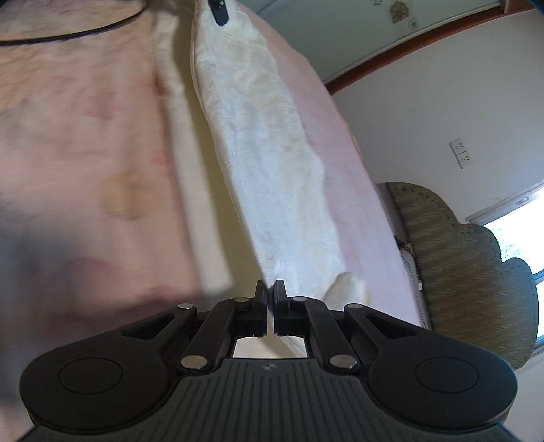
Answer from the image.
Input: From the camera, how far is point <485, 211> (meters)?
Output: Around 1.073 m.
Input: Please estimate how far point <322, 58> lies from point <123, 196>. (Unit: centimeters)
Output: That's roughly 151.6 cm.
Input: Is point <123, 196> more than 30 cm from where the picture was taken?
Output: No
